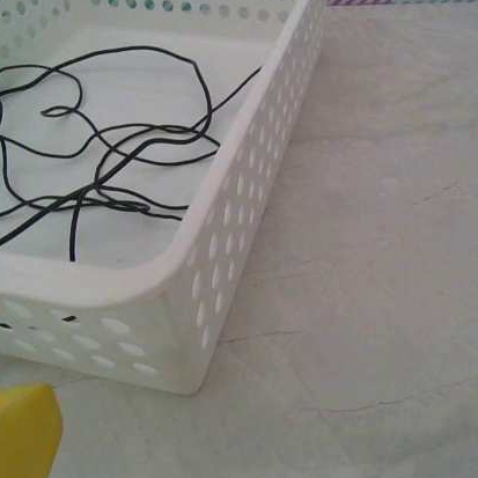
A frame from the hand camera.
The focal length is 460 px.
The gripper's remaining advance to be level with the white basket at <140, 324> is 26 millimeters.
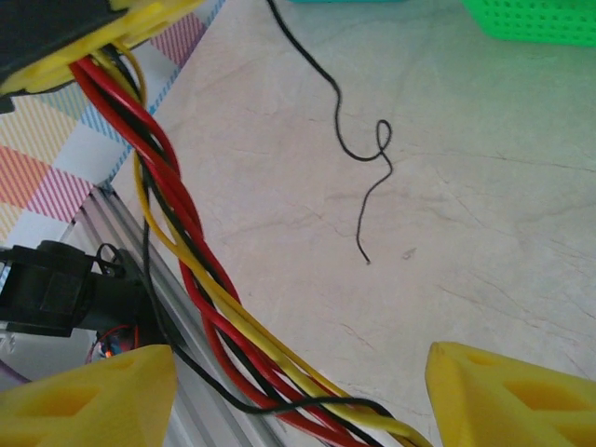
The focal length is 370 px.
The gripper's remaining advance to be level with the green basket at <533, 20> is 193 millimeters.
